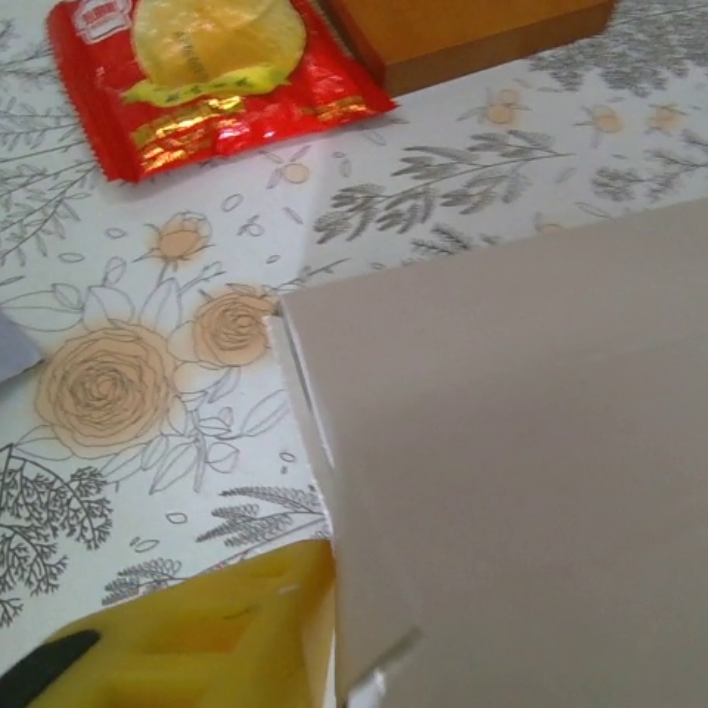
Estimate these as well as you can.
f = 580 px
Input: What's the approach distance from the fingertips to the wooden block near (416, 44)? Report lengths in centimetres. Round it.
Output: 18
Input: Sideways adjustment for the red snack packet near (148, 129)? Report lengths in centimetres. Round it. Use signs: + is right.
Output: -10
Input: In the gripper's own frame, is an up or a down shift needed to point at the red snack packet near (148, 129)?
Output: up
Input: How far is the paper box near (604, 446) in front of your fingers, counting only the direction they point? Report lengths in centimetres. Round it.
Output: 7
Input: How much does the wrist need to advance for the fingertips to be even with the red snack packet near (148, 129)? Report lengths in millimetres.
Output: 138
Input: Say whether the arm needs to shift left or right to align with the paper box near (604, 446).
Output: right
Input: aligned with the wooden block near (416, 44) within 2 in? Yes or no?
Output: no
